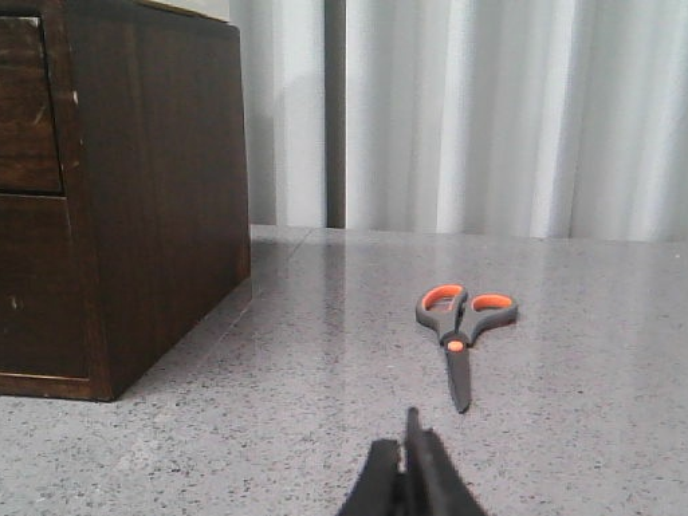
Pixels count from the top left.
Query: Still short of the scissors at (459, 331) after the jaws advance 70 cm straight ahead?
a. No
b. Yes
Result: a. No
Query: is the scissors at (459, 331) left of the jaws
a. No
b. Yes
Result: a. No
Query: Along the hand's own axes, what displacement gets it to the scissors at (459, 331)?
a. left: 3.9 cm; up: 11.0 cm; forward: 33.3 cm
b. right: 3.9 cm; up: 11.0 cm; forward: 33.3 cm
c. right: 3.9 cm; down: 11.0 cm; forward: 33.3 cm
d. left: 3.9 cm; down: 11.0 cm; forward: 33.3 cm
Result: c. right: 3.9 cm; down: 11.0 cm; forward: 33.3 cm
